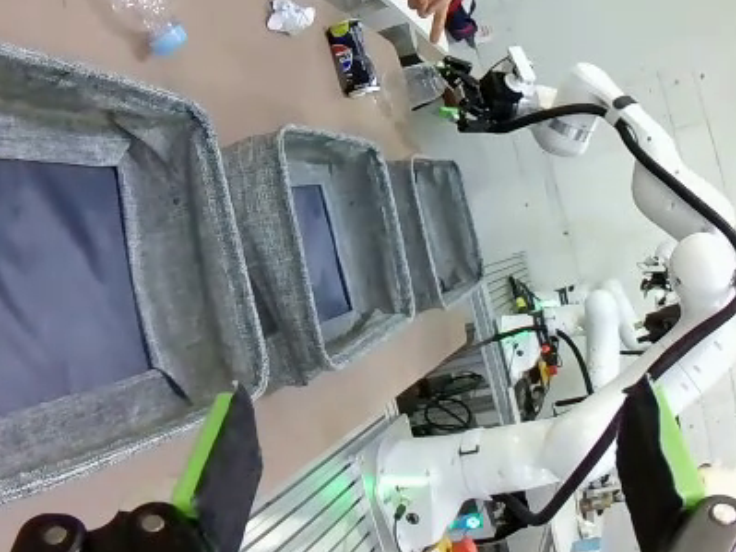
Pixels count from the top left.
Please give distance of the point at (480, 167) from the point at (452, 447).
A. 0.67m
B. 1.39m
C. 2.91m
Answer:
C
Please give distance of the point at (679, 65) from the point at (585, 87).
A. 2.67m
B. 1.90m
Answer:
A
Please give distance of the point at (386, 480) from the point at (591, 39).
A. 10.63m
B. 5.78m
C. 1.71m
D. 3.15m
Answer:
D
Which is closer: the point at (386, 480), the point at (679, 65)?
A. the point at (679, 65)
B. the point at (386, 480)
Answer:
B
